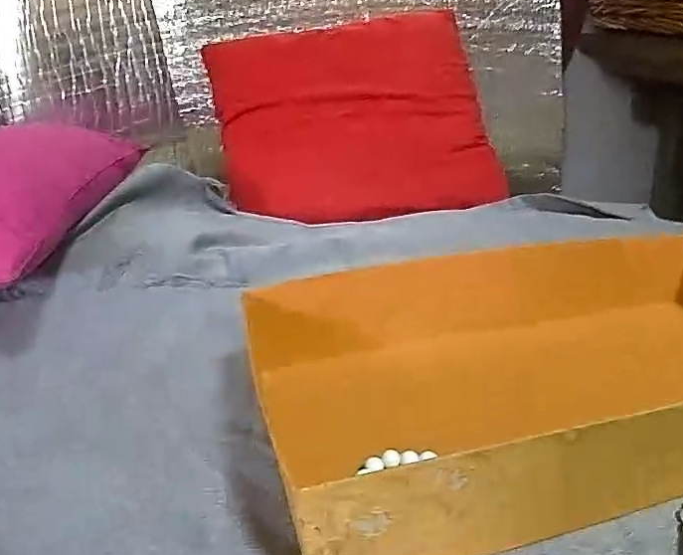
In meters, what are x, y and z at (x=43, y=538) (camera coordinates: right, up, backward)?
(-0.160, -0.130, -0.273)

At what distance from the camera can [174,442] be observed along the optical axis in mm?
346

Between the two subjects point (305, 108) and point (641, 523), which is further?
point (305, 108)

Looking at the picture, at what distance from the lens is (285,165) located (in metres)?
0.862

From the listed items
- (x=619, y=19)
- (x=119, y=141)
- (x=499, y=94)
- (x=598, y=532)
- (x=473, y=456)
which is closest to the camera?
(x=473, y=456)

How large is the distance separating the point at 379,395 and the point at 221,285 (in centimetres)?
25.1

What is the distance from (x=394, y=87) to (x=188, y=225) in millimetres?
440

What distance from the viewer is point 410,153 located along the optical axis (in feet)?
2.875

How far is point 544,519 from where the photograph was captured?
9.37 inches

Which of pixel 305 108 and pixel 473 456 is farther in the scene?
pixel 305 108

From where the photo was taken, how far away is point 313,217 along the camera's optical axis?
0.824 meters

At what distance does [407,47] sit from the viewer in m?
0.951

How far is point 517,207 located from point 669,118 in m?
0.581

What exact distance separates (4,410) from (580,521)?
400 mm

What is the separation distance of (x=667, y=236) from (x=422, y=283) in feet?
0.705

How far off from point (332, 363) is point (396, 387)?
0.176 ft

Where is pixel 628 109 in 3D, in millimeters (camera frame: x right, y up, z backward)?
(560, 369, -1103)

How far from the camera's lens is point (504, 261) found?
41.8 cm

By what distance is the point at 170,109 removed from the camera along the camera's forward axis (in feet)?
3.289

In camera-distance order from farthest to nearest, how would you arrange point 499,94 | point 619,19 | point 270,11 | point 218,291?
point 499,94, point 270,11, point 619,19, point 218,291

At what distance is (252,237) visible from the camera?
26.12 inches

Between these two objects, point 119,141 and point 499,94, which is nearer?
point 119,141

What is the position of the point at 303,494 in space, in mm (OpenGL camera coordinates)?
(-13, -76, -205)
